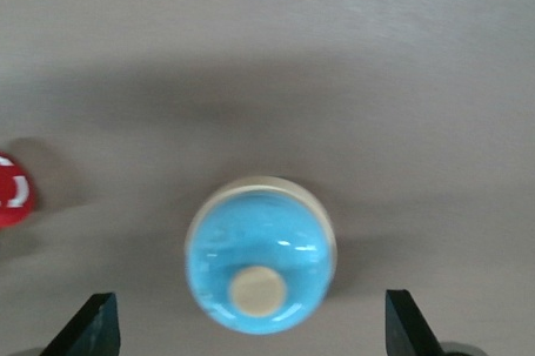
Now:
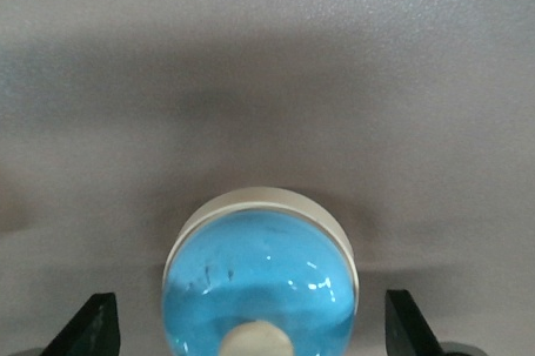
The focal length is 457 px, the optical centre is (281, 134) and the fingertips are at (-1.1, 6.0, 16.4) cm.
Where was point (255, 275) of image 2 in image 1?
[256, 236]
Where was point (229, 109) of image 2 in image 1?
[240, 117]
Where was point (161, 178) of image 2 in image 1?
[188, 167]
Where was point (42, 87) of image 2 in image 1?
[101, 98]
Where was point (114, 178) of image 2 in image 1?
[153, 167]
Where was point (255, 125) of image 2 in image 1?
[259, 129]
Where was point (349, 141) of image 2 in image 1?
[331, 141]
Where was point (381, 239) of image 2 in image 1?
[357, 214]
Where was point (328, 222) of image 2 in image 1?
[313, 201]
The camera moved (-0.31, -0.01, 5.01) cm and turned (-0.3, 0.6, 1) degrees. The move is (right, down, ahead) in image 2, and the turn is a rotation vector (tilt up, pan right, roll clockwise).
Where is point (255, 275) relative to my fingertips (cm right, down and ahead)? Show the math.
Match in image 1: (256, 236)
Lens distortion: small
With the camera's turn undone = (256, 236) rotated by (0.3, -0.6, -1) degrees = (253, 234)
Disparity in y = 234 - 275 = -41 px
Pixels from centre = 234 - 134 = 100 px
Depth = (focal length * move down - pixels from centre * move ahead) / disparity = (457 * (-0.01) - 100 * 5.01) / (-41) = (-4.57 - 501) / (-41) = -505.57 / (-41) = 12.3 cm
Right of the camera = (x - centre x) * depth / focal length = (255 - 281) * 12.3 / 457 = -0.7 cm
Down from the camera = (y - centre y) * depth / focal length = (275 - 134) * 12.3 / 457 = 3.8 cm
From the fingertips = (right, down, depth) - fingertips = (-0.7, 3.8, 12.3) - (-1.1, 6.0, 16.4) = (0.4, -2.2, -4.1) cm
If I closed now, would that point be between the fingertips? no
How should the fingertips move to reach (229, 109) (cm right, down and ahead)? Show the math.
Match in image 1: (240, 117)
Lens distortion: small
With the camera's turn undone = (240, 117) rotated by (0.3, -0.6, -1) degrees = (235, 115)
Disparity in x = 235 - 229 = 6 px, too small to triangulate
Estimated depth ~ 14.6 cm
Right of the camera = (x - centre x) * depth / focal length = (229 - 281) * 14.6 / 457 = -1.7 cm
Down from the camera = (y - centre y) * depth / focal length = (109 - 134) * 14.6 / 457 = -0.8 cm
From the fingertips = (right, down, depth) - fingertips = (-1.7, -0.8, 14.6) - (-1.1, 6.0, 16.4) = (-0.6, -6.8, -1.8) cm
If I closed now, would that point be between the fingertips? no
